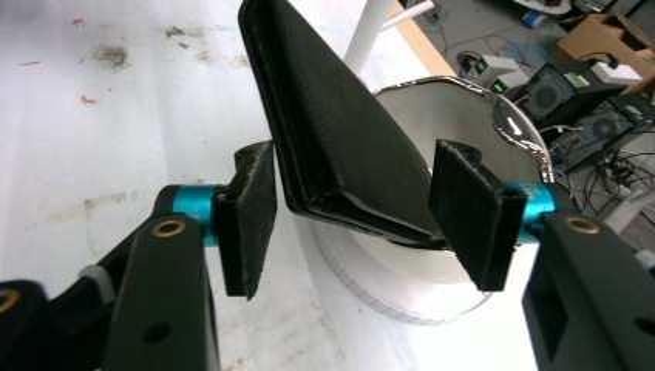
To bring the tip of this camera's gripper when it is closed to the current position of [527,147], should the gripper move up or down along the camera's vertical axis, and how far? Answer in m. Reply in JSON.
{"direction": "up", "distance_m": 0.028}

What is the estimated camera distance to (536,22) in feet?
7.629

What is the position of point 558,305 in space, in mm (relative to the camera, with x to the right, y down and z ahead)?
(48, 25, 69)

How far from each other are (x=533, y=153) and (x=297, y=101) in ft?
0.524

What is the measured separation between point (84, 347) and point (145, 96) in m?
0.260

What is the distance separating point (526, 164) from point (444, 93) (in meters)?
0.074

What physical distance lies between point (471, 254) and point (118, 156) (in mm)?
245

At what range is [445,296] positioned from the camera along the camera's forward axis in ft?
0.790

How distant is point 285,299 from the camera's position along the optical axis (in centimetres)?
21.9

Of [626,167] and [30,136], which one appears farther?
[626,167]

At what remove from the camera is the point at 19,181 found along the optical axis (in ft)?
0.695

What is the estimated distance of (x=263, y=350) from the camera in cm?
19.9

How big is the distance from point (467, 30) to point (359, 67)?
2092 mm

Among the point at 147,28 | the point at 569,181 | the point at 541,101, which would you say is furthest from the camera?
the point at 569,181

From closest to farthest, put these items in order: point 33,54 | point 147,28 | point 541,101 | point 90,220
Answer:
point 90,220, point 33,54, point 147,28, point 541,101

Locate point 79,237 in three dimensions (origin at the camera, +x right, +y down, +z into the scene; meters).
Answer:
(-0.152, 0.032, 0.204)

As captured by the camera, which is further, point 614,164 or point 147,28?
point 614,164

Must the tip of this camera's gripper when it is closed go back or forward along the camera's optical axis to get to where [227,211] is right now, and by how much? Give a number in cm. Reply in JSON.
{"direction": "back", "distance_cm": 3.6}

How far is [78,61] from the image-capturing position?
27.6 centimetres

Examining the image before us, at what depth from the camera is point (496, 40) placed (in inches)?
81.68

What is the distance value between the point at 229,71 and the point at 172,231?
0.282 m

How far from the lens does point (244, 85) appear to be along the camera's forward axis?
31.5 cm

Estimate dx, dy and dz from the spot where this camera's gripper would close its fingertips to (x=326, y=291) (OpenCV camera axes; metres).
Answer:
(-0.009, 0.066, 0.118)

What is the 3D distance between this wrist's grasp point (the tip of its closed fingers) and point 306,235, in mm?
142

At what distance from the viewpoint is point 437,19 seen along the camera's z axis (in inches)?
78.78

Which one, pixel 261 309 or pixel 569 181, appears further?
pixel 569 181

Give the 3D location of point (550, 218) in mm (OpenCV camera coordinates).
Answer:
(50, 8, 74)
